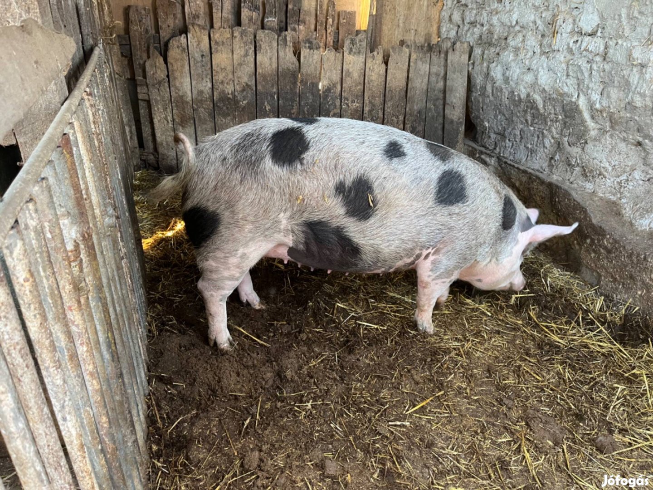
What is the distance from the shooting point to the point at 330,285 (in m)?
4.03

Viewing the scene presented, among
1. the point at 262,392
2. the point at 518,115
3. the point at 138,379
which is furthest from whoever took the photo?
the point at 518,115

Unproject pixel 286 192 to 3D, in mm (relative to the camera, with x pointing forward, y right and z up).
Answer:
(2893, -228, 301)

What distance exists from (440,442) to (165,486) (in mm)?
1437

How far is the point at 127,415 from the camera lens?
79.4 inches

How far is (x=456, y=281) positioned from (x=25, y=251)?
11.7 ft

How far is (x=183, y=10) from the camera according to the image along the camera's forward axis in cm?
454

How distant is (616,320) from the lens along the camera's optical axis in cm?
368

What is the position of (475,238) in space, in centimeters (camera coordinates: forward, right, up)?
(329, 97, 4)

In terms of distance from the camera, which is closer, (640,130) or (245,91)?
(640,130)

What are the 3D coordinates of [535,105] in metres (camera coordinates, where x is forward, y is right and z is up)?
(4.24, 1.76, 1.18)

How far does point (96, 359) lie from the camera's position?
1.68 m

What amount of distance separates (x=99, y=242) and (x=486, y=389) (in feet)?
7.95

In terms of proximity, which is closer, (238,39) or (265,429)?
(265,429)

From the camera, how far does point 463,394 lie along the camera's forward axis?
3100mm

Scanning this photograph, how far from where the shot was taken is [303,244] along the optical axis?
10.1ft

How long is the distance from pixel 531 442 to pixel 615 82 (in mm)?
2526

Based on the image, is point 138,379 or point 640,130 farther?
point 640,130

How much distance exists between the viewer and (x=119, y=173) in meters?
2.81

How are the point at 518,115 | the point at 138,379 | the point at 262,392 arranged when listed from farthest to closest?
the point at 518,115
the point at 262,392
the point at 138,379

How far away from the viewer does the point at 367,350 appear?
3.38m

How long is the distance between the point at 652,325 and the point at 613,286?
386 mm

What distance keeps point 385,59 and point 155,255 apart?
2.88m
